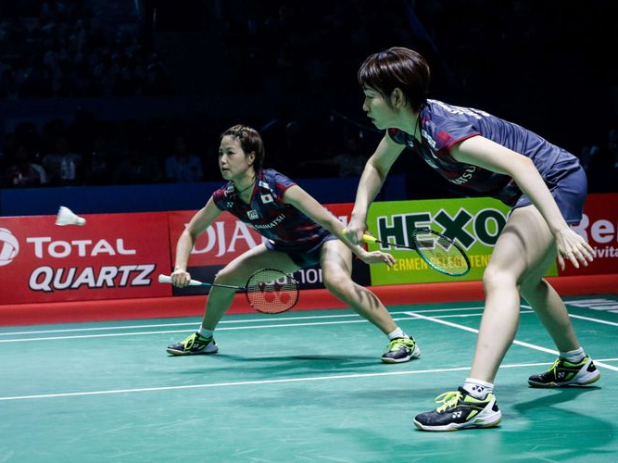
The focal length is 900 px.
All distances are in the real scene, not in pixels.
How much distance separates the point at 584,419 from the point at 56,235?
720 centimetres

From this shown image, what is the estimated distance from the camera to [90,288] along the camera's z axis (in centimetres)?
997

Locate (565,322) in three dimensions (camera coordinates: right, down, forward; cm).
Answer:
(131, 46, 459)

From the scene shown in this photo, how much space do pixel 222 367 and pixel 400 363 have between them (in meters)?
1.12

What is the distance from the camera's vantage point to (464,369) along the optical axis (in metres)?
5.34

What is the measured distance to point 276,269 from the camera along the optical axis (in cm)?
613

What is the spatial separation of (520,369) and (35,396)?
108 inches

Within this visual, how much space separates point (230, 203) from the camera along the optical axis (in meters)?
5.93

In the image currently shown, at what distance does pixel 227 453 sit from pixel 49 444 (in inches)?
32.2

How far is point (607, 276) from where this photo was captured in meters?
10.9

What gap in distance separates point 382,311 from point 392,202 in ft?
15.1

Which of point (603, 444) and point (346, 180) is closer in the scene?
point (603, 444)

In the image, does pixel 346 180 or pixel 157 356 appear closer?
pixel 157 356

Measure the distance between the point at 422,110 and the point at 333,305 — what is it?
524 centimetres

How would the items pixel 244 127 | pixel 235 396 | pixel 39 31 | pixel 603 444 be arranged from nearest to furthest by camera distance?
pixel 603 444, pixel 235 396, pixel 244 127, pixel 39 31

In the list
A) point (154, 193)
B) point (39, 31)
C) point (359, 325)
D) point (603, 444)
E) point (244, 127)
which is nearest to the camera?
point (603, 444)

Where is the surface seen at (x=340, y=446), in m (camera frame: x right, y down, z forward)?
(0.13, 0.86, 3.61)

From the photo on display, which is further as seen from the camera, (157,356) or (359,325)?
(359,325)

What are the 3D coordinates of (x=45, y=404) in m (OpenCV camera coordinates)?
(-1.37, 0.90, 4.74)

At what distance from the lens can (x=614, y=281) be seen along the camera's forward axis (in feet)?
34.2

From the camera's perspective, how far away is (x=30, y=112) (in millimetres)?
13147

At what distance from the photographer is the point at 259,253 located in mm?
6087

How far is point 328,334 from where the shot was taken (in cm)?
708
